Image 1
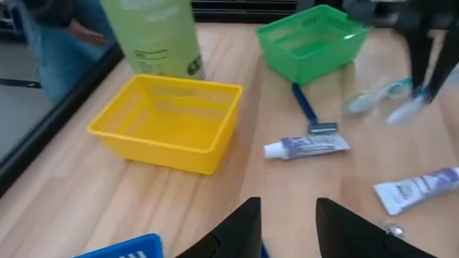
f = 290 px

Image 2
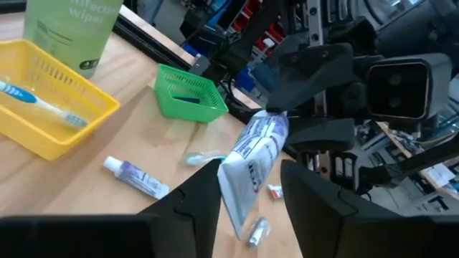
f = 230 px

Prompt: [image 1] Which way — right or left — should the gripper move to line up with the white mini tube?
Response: right

